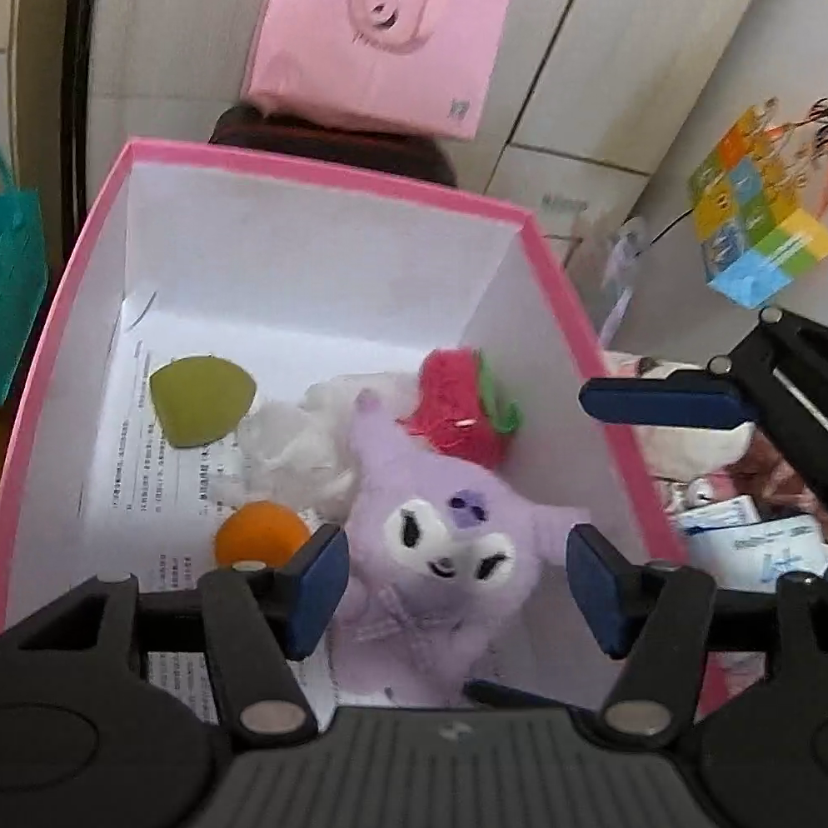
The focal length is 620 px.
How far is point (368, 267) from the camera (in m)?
0.309
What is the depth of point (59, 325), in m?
0.167
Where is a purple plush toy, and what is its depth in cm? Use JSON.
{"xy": [445, 536], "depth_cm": 21.0}
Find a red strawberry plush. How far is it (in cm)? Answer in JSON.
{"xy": [461, 415], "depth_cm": 28.2}
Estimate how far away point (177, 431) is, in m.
0.249
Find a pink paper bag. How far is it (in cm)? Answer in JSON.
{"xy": [377, 21], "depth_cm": 68.1}
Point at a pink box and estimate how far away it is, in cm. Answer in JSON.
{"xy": [308, 172], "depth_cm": 26.2}
